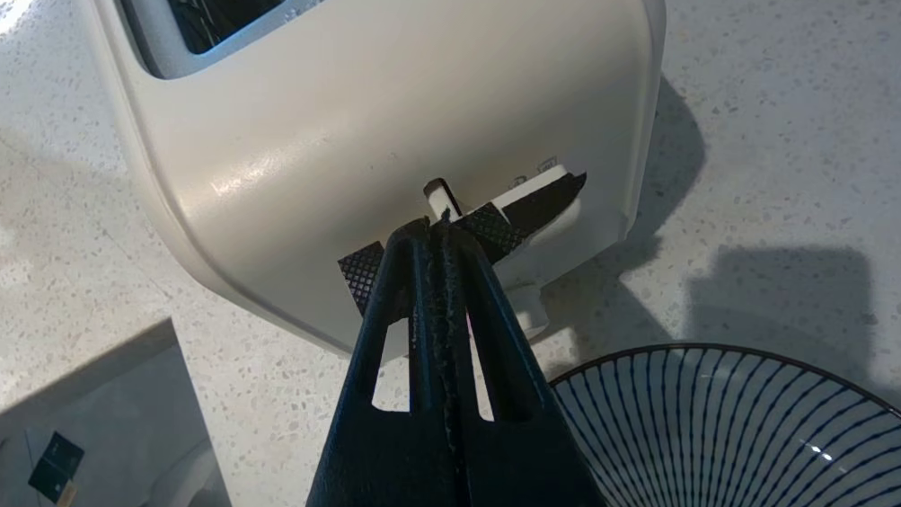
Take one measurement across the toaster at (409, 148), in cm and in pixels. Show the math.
Physical span ≈ 13.0 cm
Endpoints: (123, 148), (647, 148)
Span in pixels = 647 - 123 = 524 px
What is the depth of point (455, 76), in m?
0.117
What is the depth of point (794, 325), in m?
0.231
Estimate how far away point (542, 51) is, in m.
0.115
